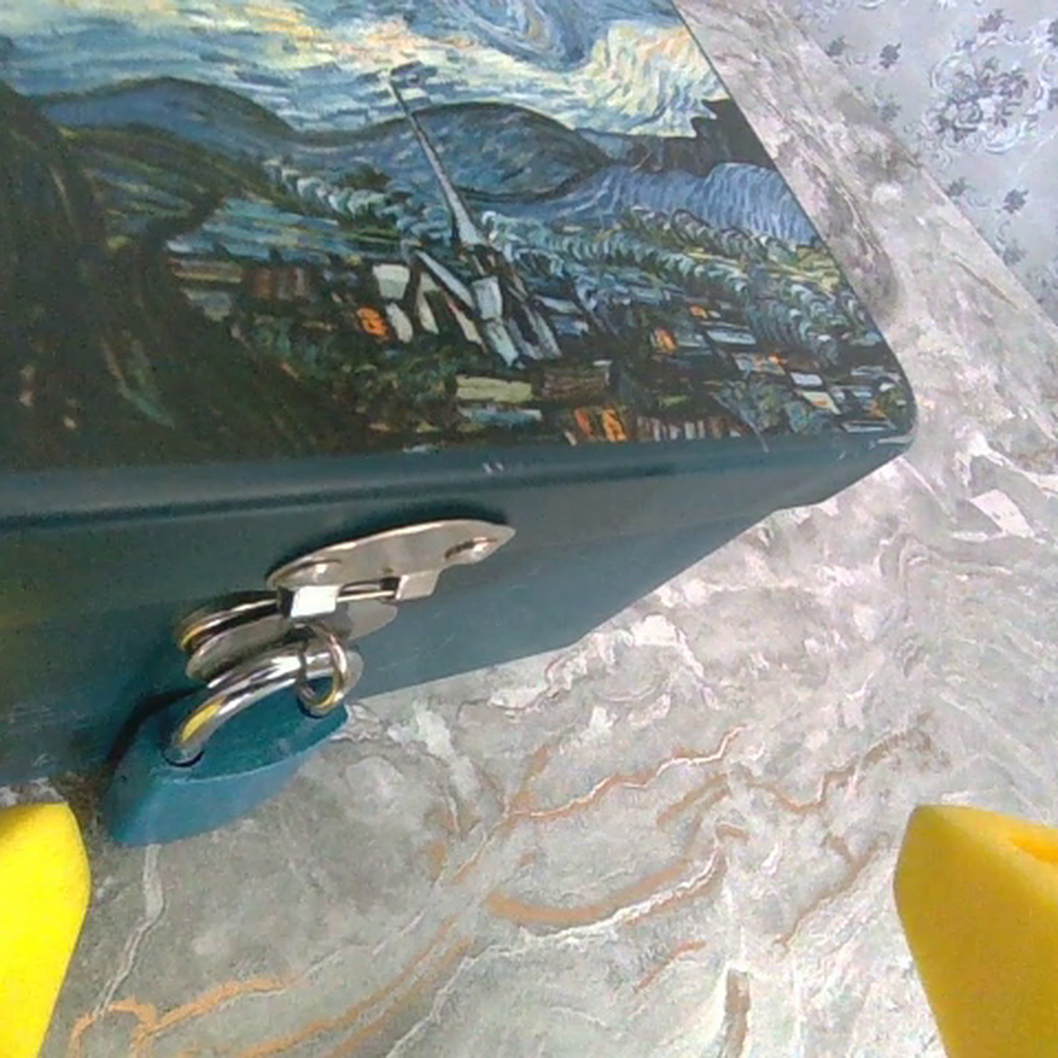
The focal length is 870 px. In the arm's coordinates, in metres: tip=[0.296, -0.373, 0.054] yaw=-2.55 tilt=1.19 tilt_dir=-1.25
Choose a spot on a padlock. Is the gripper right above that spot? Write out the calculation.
Padlock: at (223, 763)
Spot straight below the gripper: (325, 918)
Error right in the picture ~ -0.026 m
Error up in the picture ~ 0.008 m
Picture right, in the arm's axes = (cos(yaw), sin(yaw)) = (cos(-2.55), sin(-2.55)) = (-0.830, -0.558)
Picture up, in the arm's axes = (-sin(yaw), cos(yaw)) = (0.558, -0.830)
Move = error right * picture right + error up * picture up = -0.026 * (-0.830, -0.558) + 0.008 * (0.558, -0.830) = (0.026, 0.008) m
New position = tip + move = (0.296, -0.373) + (0.026, 0.008) = (0.322, -0.365) m
Length of the move = sqrt(0.026**2 + 0.008**2) = 0.027 m
Lined up (within 0.02 m)? 0.027 >= 0.02, so no
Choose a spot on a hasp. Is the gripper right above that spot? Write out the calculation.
Hasp: at (389, 565)
Spot straight below the gripper: (325, 918)
Error right in the picture ~ -0.025 m, ignoring height (the point only appears right of the landing spot because of the viewpoint)
Error up in the picture ~ 0.015 m
Picture right, in the arm's axes = (cos(yaw), sin(yaw)) = (cos(-2.55), sin(-2.55)) = (-0.830, -0.558)
Picture up, in the arm's axes = (-sin(yaw), cos(yaw)) = (0.558, -0.830)
Move = error right * picture right + error up * picture up = -0.025 * (-0.830, -0.558) + 0.015 * (0.558, -0.830) = (0.029, 0.002) m
New position = tip + move = (0.296, -0.373) + (0.029, 0.002) = (0.325, -0.371) m
Length of the move = sqrt(0.029**2 + 0.002**2) = 0.029 m
Lined up (within 0.02 m)? 0.029 >= 0.02, so no
